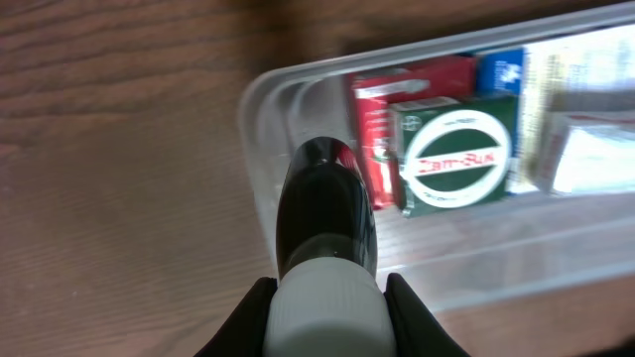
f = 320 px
Question: Is the surface at column 68, row 82 in excess of 9.2 centimetres from the lens?
Answer: Yes

Question: For this image, determine the depth of the surface at column 268, row 81. Measure in cm. Digits only.
Answer: 21.1

Question: From the camera, how far is the surface at column 471, row 174, in cm? Digits only.
Answer: 17.7

Question: The surface at column 394, row 129 and the surface at column 329, row 30: how much farther off is the second one, in cm? Digits only.
Answer: 2.7

